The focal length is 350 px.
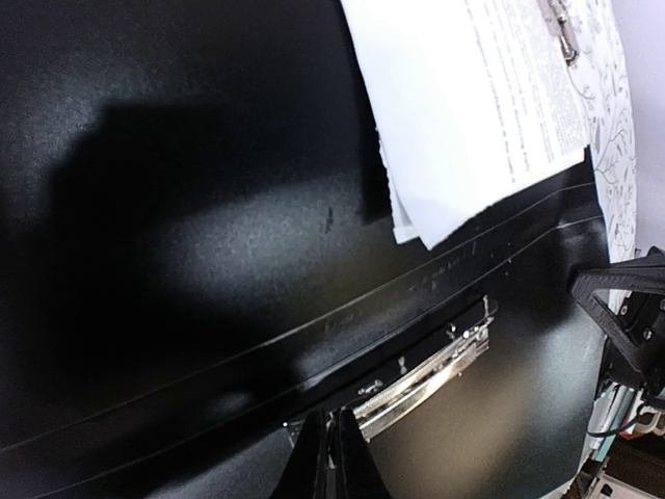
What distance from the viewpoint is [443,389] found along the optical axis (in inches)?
5.35

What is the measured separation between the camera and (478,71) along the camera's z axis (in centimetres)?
11.3

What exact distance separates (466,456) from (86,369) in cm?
18.0

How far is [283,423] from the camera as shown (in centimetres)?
9.8

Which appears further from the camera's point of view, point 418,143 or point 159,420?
point 418,143

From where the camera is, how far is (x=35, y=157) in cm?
5.8

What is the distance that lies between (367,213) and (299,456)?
0.07 metres

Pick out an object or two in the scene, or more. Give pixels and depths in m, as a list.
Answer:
- clip [426,374]: 0.126 m
- folder [208,208]: 0.080 m

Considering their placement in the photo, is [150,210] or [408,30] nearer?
[150,210]

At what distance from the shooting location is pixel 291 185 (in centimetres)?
9.0

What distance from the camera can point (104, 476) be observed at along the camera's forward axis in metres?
0.07

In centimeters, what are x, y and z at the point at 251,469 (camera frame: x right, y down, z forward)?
(-2.4, 7.1, 9.5)

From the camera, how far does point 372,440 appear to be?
0.12m

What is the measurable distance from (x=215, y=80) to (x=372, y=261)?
0.07 m

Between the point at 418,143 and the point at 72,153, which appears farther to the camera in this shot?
the point at 418,143

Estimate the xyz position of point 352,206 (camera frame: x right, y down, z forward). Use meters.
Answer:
(0.007, -0.011, 0.101)

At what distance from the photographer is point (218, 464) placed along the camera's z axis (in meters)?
0.09
